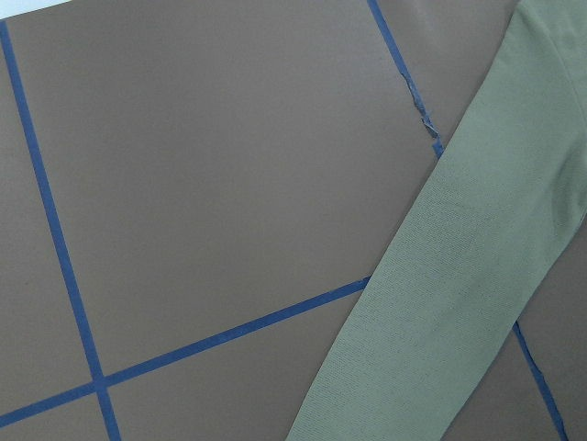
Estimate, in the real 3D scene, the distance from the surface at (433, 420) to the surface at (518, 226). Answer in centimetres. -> approx 22 cm
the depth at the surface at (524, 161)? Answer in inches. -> I'd estimate 18 in.
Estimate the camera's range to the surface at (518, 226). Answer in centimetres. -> Its depth is about 45 cm.
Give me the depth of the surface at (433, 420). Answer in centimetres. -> I'd say 41 cm.
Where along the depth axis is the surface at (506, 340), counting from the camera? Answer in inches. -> Looks like 17 in.
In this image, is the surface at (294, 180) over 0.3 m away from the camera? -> Yes.
